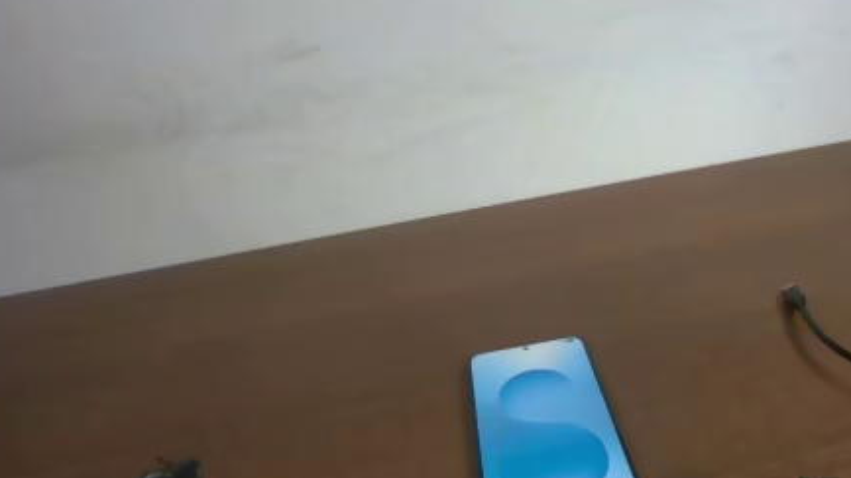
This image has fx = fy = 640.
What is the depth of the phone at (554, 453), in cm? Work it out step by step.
Actual size ~ 7.2 cm
Edges: (482, 468), (621, 441)
Apparent size = sqrt((621 - 482)**2 + (468 - 441)**2) = 142 px
Depth = focal length * actual size / apparent size = 640 * 7.2 / 142 = 32.5 cm
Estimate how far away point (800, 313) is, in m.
0.421
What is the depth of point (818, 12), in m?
0.600
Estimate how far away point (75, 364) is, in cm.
47.0
